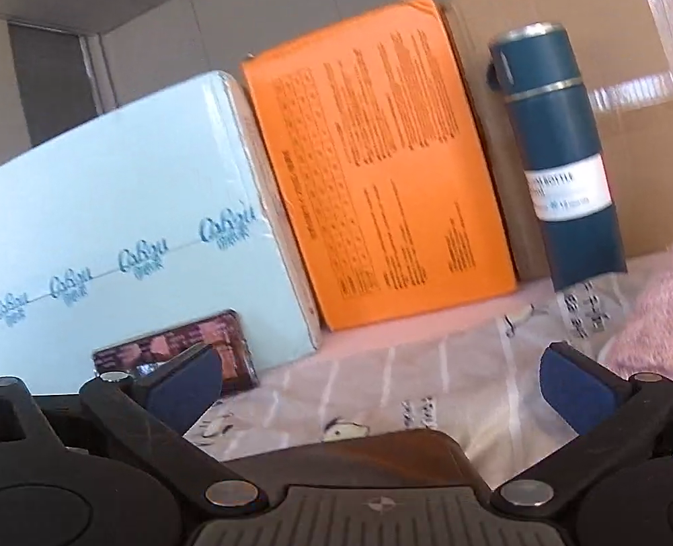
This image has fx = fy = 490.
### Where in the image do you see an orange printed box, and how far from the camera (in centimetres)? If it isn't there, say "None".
(382,184), 45.2 cm

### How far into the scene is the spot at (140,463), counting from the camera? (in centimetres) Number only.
7.0

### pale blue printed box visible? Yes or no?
yes

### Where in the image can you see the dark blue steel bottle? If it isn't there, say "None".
(563,177)

